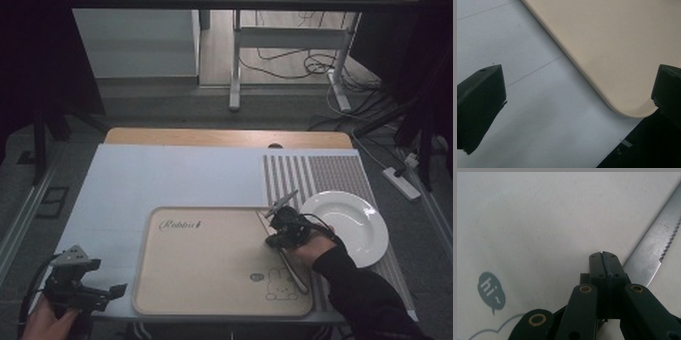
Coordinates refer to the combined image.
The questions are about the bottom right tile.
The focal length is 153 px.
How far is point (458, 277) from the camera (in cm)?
12.0
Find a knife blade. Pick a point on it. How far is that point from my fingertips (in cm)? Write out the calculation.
Where the fingertips would meet: at (599, 264), depth ≈ 11.2 cm
Knife blade: at (663, 238), depth ≈ 11.1 cm
Ahead = object depth − fingertip depth = 11.1 − 11.2 = -0.1 cm
Right of the fingertips ≈ 4.7 cm
Down from the fingertips ≈ -1.9 cm
Total distance = √(ahead² + right² + down²) = √((-0.1)² + 4.7² + (-1.9)²) = 5.1 cm
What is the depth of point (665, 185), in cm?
11.6
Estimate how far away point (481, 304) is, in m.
0.115
